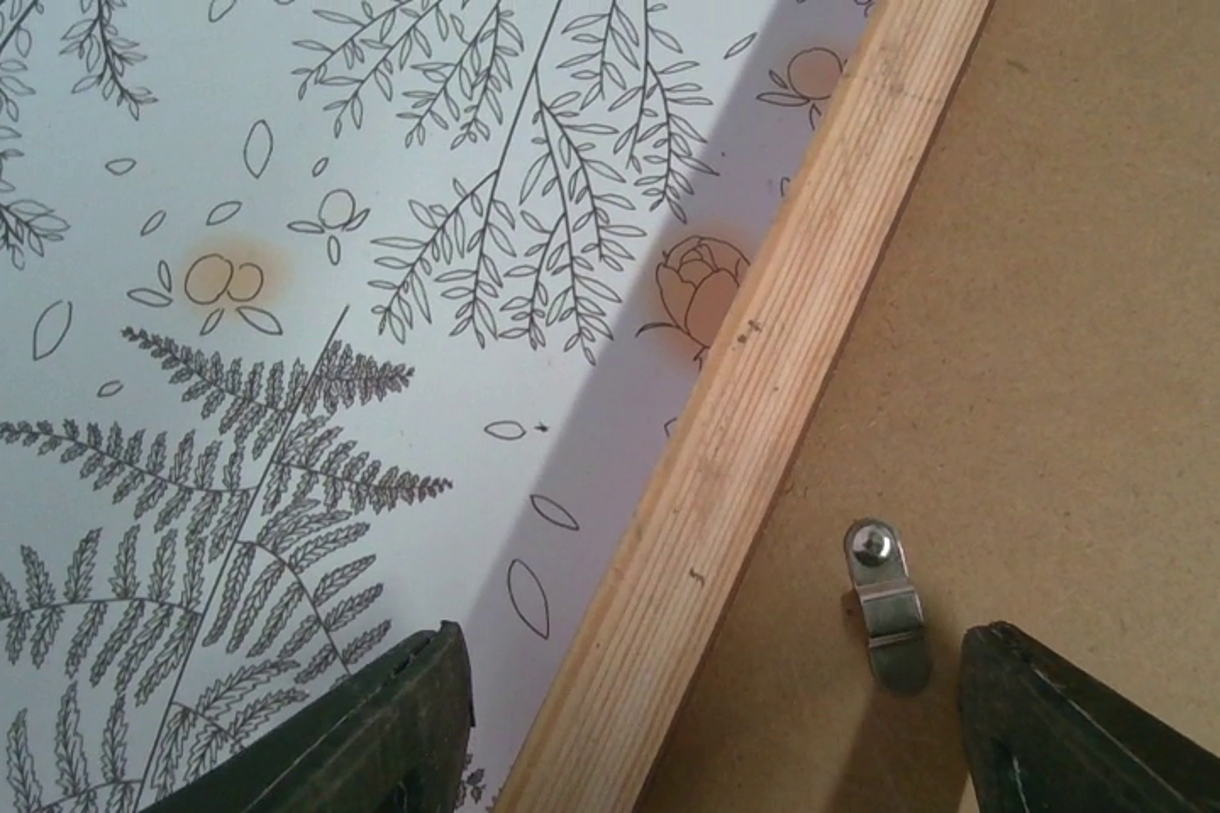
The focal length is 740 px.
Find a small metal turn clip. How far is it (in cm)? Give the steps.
Pixel: (892, 608)
Edges: (869, 520), (909, 693)
Size in the image = √((909 − 869)² + (693 − 520)²) = 178 px
Real size ≈ 2.4 cm
Depth = focal length × real size ÷ size in the image = 740 × 2.4 ÷ 178 = 10.0 cm
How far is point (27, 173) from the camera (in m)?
0.126
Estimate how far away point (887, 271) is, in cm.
11.3
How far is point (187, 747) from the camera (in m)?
0.108
